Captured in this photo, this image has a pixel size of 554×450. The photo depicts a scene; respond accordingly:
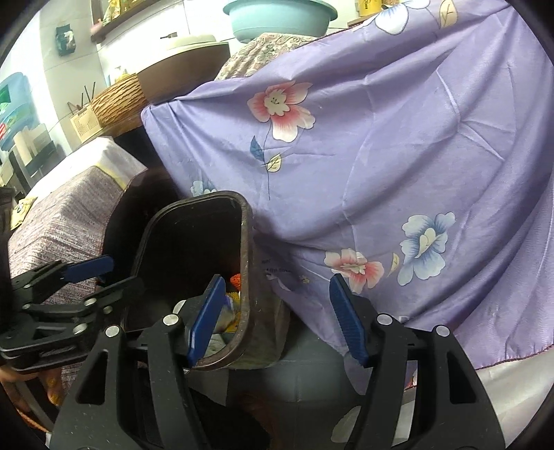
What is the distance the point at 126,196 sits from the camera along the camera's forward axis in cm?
30.9

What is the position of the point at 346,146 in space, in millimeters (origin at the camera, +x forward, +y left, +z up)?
(303, -107, 121)

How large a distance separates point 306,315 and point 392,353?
0.564m

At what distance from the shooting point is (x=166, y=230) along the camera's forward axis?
395 mm

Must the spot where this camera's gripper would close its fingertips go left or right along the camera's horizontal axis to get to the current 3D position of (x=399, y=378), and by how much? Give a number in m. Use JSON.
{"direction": "right", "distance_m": 0.036}

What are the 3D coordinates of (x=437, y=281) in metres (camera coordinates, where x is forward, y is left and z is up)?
(0.231, -0.226, -0.081)

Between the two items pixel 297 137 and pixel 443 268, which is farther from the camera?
pixel 297 137

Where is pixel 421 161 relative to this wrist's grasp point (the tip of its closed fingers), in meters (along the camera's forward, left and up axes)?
(0.066, -0.163, 0.107)

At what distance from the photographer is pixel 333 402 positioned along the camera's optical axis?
46.2cm

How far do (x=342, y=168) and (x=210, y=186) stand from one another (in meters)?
0.372

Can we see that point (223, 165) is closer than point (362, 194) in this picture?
No

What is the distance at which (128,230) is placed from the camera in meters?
0.323

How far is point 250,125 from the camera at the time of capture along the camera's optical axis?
1.397ft

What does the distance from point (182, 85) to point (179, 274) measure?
475 millimetres

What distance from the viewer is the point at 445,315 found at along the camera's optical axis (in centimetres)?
19.4

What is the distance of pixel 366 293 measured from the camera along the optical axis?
43.8 centimetres

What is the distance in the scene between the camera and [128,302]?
0.120m

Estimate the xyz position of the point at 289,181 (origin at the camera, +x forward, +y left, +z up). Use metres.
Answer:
(0.425, -0.024, 0.087)

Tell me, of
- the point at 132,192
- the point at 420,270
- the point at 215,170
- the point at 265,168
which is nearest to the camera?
the point at 420,270

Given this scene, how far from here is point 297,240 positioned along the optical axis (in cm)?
45.6

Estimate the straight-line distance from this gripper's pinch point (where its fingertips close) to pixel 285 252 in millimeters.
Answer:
435

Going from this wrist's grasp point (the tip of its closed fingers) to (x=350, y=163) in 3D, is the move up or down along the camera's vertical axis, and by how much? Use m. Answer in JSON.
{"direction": "up", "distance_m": 0.126}

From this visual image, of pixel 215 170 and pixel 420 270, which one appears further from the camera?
pixel 215 170

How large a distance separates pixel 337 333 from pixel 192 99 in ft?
2.367

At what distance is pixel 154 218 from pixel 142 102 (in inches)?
19.49

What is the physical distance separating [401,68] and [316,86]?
135 mm

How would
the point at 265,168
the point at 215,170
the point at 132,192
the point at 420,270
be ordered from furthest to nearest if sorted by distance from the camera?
the point at 215,170 → the point at 265,168 → the point at 132,192 → the point at 420,270
